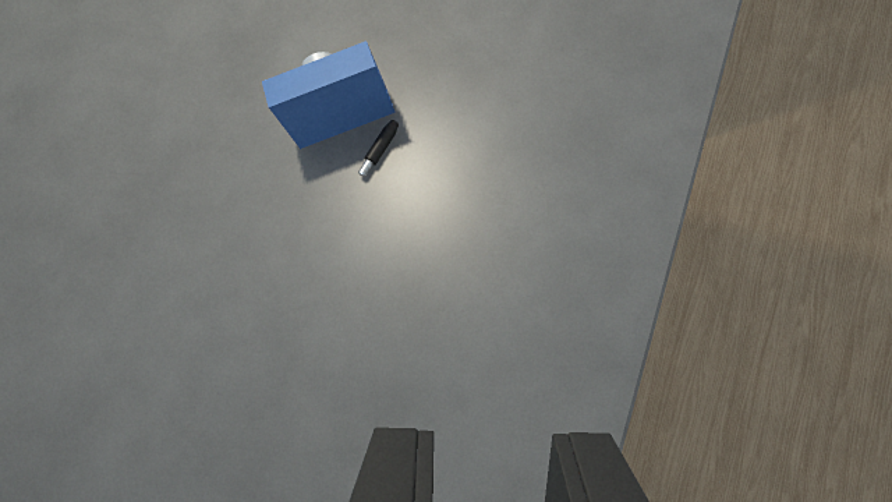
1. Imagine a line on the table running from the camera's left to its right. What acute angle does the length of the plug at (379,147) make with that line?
60°
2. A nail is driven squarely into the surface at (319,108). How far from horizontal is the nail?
0°
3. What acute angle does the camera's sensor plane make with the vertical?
68°
